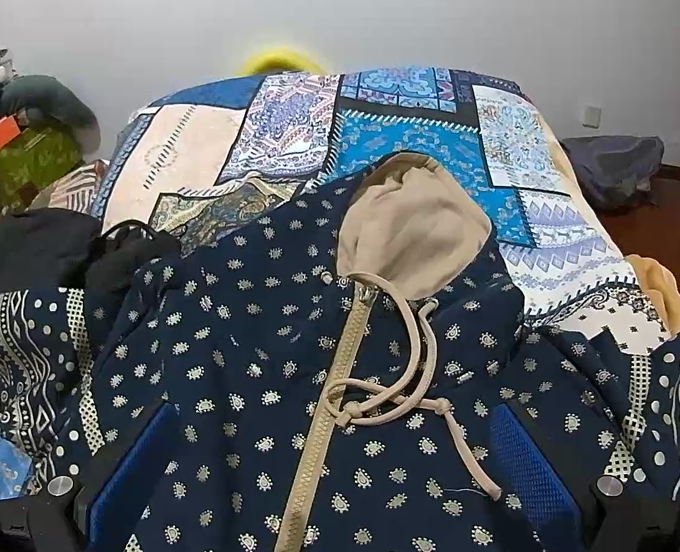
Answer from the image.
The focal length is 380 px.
Operator: Which one is closer up, the patchwork bedspread at pixel column 405, row 135 or the surface at column 80, row 116?
Robot: the patchwork bedspread at pixel column 405, row 135
Operator: Any hoodie in view?
Robot: yes
Operator: Let me check the distance from the drawstring at pixel column 418, row 360 to the surface at column 369, row 143.
Robot: 38.5 cm
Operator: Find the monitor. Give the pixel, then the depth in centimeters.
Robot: This photo doesn't show any monitor.
Operator: Give a pixel on a beige zipper, and its distance along the optical axis in centimeters.
Robot: column 317, row 435, 21.8 cm
